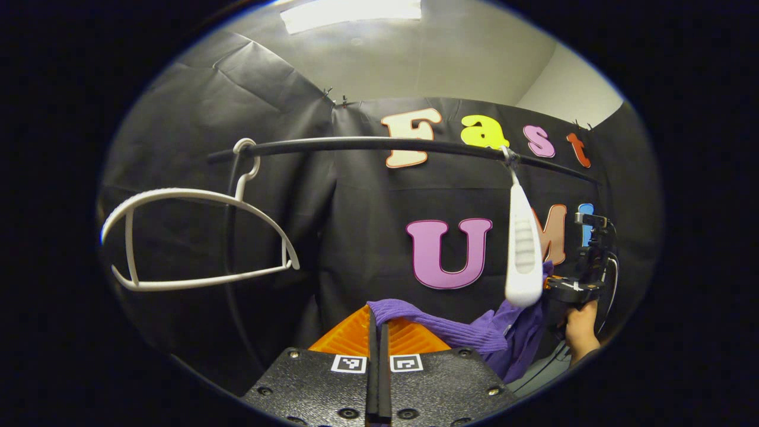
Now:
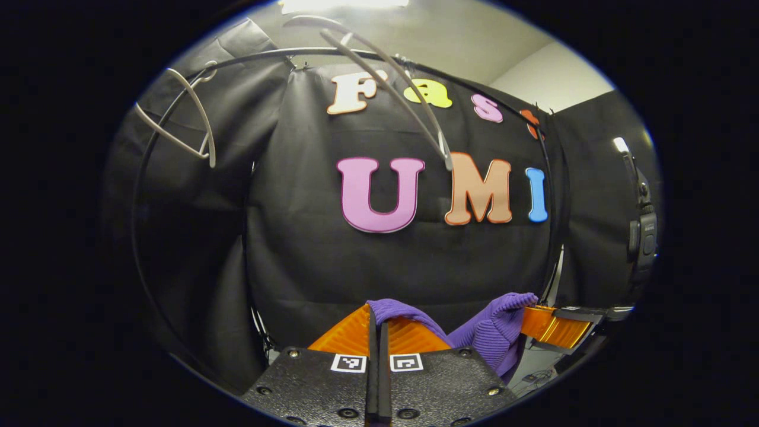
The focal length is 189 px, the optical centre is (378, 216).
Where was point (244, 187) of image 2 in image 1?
[313, 252]
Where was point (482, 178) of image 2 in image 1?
[542, 227]
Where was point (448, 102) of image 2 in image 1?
[505, 142]
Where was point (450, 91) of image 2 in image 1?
[504, 128]
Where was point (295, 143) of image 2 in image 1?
[358, 204]
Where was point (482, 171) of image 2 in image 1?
[542, 219]
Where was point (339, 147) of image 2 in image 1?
[405, 206]
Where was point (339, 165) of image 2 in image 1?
[408, 228]
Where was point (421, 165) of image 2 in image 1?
[489, 224]
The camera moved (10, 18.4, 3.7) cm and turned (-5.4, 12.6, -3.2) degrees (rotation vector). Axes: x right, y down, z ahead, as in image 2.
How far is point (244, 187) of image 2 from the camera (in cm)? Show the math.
Same point in image 1: (313, 252)
Lens distortion: too large to triangulate
Depth by eye ≈ 53.3 cm
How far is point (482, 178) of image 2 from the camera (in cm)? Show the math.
Same point in image 1: (542, 227)
Lens distortion: too large to triangulate
Depth by eye ≈ 62.3 cm
